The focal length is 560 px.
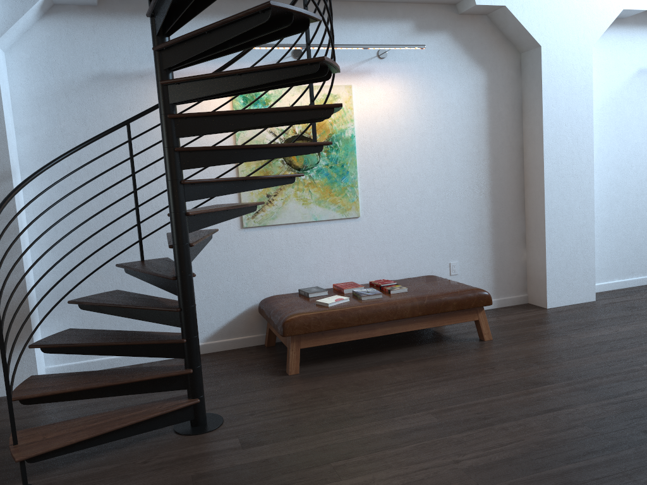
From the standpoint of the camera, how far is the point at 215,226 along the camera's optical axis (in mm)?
4811

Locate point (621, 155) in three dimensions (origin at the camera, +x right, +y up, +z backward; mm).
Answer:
(3232, 949, -6078)

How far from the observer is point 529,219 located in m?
5.72

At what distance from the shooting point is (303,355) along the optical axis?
462 centimetres

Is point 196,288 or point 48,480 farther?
point 196,288

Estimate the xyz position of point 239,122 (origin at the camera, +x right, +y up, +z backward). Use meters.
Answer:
(-0.48, 0.69, -3.21)

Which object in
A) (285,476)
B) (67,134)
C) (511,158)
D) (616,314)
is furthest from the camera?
(511,158)

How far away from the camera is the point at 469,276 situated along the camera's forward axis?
5.63 m

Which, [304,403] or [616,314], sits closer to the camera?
[304,403]

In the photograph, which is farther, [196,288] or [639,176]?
[639,176]

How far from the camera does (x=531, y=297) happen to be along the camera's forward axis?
581 centimetres

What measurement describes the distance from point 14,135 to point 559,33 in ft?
16.0

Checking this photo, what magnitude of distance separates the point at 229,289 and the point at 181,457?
2.02m

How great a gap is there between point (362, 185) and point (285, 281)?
1.14m

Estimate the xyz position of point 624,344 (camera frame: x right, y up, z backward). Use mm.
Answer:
(2344, -795, -4363)

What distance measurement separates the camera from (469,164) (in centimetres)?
552

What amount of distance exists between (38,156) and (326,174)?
2.35 metres

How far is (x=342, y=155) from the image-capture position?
510 cm

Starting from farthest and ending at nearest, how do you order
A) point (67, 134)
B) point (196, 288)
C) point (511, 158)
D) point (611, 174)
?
point (611, 174), point (511, 158), point (196, 288), point (67, 134)

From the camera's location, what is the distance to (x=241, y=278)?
4.92 m

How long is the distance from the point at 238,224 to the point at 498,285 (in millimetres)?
2740

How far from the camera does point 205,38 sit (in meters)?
2.85

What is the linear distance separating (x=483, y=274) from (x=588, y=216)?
1207 millimetres
